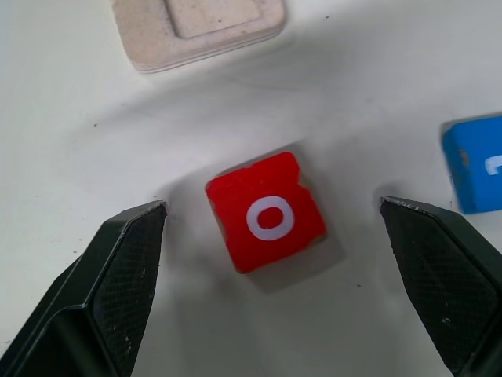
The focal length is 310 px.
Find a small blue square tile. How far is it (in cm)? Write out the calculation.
Location: (471, 141)
Endpoints: (472, 120), (472, 213)
Apparent size = 213 - 120 = 93 px
Physical size ~ 3.3 cm
Depth = focal length * physical size / apparent size = 310 * 3.3 / 93 = 11.0 cm
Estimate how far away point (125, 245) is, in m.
0.07
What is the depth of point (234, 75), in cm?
12.3
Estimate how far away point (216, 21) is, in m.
0.12
